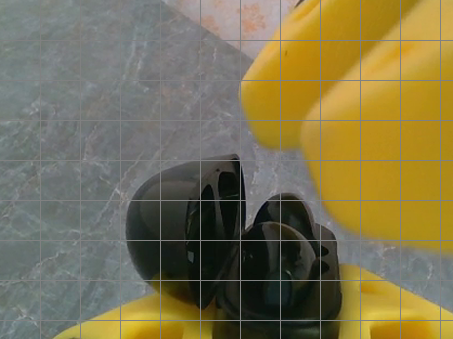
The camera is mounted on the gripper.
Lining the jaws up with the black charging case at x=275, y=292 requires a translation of 0.0 cm right and 2.2 cm up.
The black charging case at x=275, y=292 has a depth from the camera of 6.5 cm.
